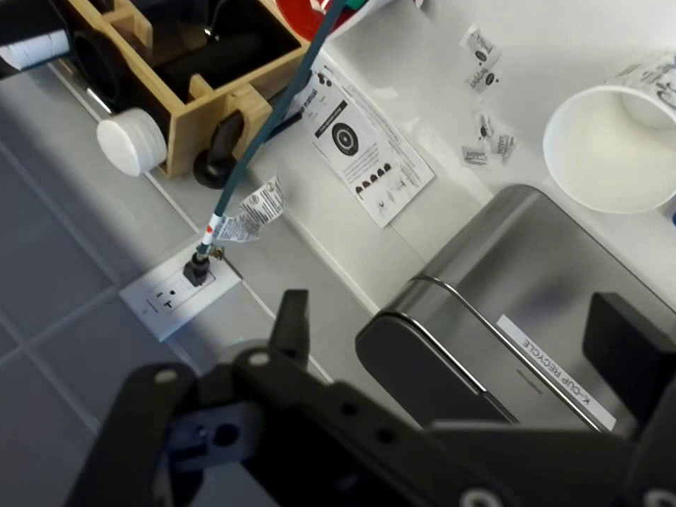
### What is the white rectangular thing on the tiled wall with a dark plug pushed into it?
An electrical outlet

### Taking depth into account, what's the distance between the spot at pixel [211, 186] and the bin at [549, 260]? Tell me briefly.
Just about 380mm.

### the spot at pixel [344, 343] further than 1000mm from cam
No

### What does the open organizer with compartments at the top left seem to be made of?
Wood

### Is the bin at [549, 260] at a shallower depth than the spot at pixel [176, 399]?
No

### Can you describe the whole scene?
The view looks down at a tilted angle on a white counter beside a grey tiled wall, with black gripper parts across the bottom. A silver and black bin labelled for K-cup recycling sits on the counter near a printed paper, some small packets and a white container. Toward the top left are an organizer holding dark items and a green cord plugged into the wall.

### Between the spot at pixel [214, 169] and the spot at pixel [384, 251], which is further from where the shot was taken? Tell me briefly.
The spot at pixel [384, 251] is farther.

